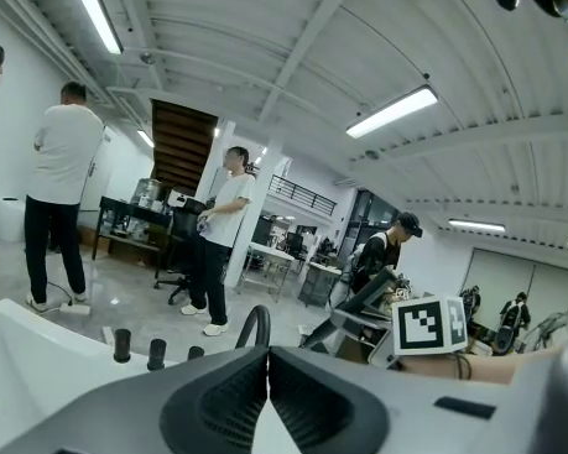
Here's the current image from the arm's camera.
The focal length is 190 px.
Is the spot at 196,306 at less than 10 feet from the camera?
Answer:
yes
Is the spot at 387,175 at less than 27 feet from the camera?
Answer:
yes
Is the spot at 275,298 at less than 14 feet from the camera?
Answer:
yes
